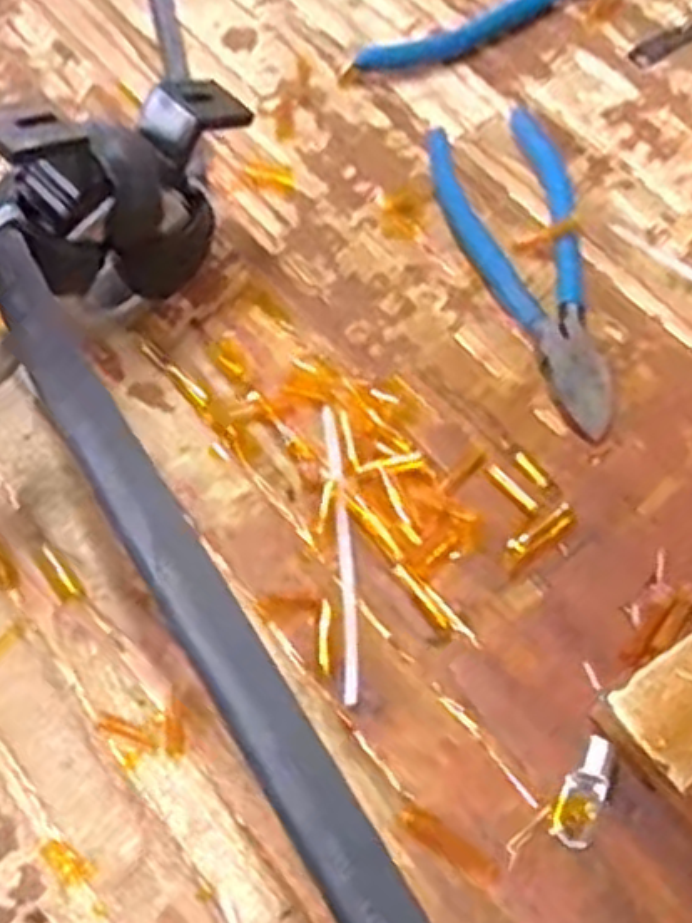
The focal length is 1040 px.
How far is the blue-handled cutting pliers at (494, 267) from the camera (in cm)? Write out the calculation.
Edge pixels: (431, 131), (598, 442)
Real size parallel to the image plane: about 13.5 cm
Apparent size = sqrt((598 - 431)^2 + (442 - 131)^2) = 353 px
Depth = focal length * real size / apparent size = 1040 * 13.5 / 353 = 39.8 cm
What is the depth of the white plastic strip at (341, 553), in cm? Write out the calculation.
Edge pixels: (332, 406), (354, 708)
Real size parallel to the image plane: about 10.1 cm
Apparent size = sqrt((354 - 332)^2 + (708 - 406)^2) = 303 px
Depth = focal length * real size / apparent size = 1040 * 10.1 / 303 = 34.7 cm
